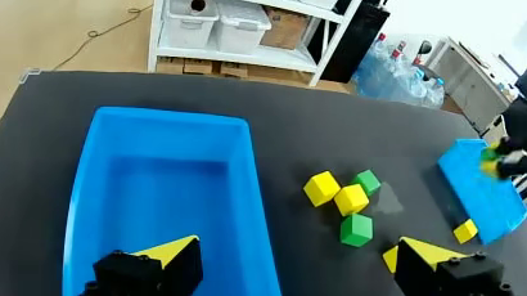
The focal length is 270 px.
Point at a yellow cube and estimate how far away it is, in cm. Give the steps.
Position in the image: (320, 188)
Endpoints: (308, 197), (334, 179)
Span in pixels = sqrt((334 - 308)^2 + (197 - 179)^2) = 32 px
Real span: about 4.1 cm
Distance = focal length * real span / span in pixels = 270 * 4.1 / 32 = 34.6 cm
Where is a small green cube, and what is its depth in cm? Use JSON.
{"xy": [357, 227], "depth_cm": 31.3}
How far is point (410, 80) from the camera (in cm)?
171.7
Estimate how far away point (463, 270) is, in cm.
6.4
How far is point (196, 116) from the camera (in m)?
0.27
